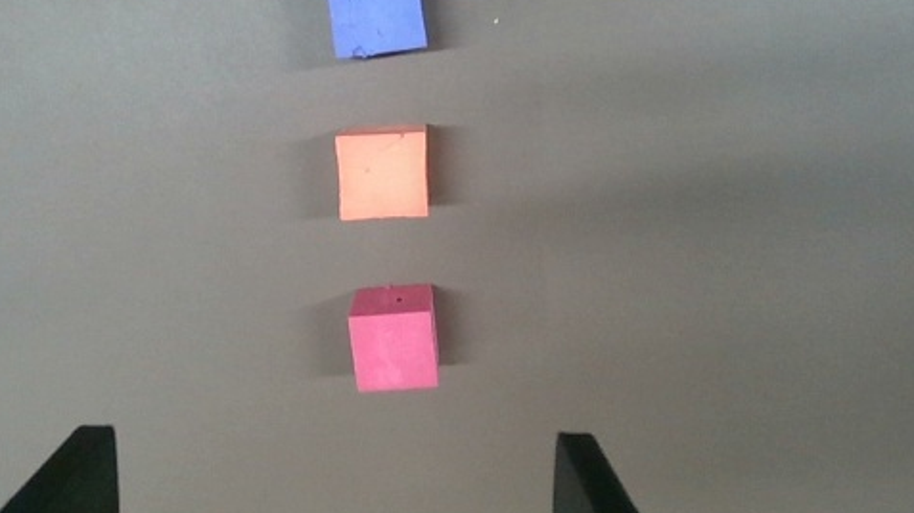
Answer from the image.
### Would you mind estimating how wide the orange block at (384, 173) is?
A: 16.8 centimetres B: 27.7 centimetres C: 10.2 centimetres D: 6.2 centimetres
D: 6.2 centimetres

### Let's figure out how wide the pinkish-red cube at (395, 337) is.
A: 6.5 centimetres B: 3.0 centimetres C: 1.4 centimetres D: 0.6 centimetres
A: 6.5 centimetres

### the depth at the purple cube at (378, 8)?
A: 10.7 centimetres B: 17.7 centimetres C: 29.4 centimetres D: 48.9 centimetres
D: 48.9 centimetres

